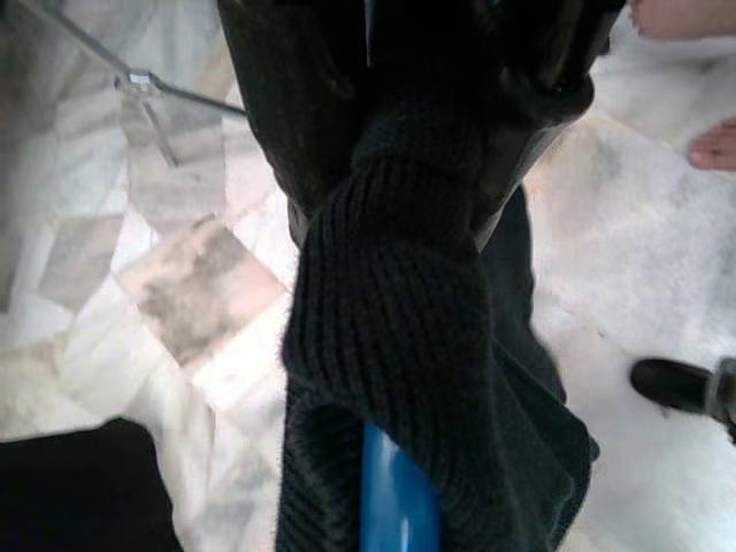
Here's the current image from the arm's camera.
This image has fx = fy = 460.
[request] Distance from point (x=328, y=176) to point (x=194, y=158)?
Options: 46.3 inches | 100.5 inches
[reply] 46.3 inches
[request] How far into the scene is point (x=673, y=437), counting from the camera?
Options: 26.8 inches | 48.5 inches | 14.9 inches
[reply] 26.8 inches
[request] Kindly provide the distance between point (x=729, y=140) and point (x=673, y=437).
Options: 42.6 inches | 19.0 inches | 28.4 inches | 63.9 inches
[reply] 19.0 inches
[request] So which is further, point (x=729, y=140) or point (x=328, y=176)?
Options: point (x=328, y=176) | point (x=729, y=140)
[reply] point (x=729, y=140)
